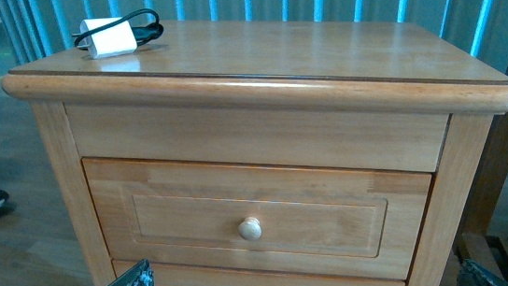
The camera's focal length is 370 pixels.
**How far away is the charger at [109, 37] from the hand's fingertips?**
38.0 centimeters

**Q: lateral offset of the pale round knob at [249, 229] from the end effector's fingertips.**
left by 2.8 centimeters

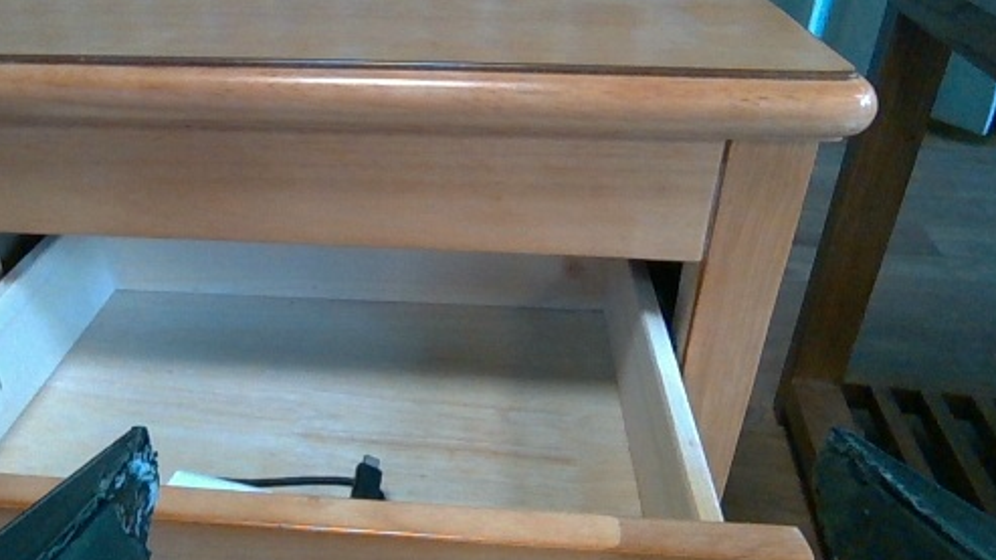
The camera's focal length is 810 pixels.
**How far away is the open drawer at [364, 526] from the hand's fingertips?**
15.4 centimeters

